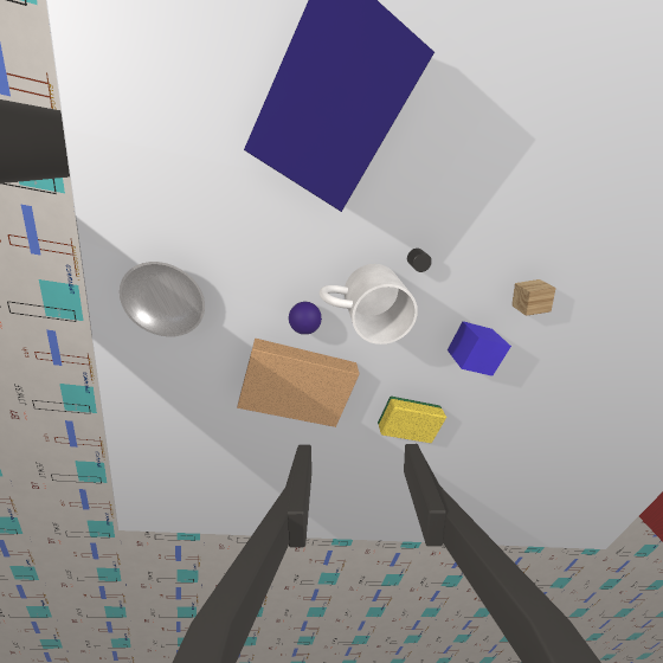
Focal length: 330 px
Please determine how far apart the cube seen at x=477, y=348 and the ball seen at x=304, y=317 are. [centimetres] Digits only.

23.1

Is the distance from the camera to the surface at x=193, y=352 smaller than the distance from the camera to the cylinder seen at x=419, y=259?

No

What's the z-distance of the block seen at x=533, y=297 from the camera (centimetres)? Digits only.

42.7

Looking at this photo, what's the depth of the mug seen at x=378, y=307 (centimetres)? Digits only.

44.8

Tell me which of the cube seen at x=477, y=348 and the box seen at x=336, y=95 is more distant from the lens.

cube

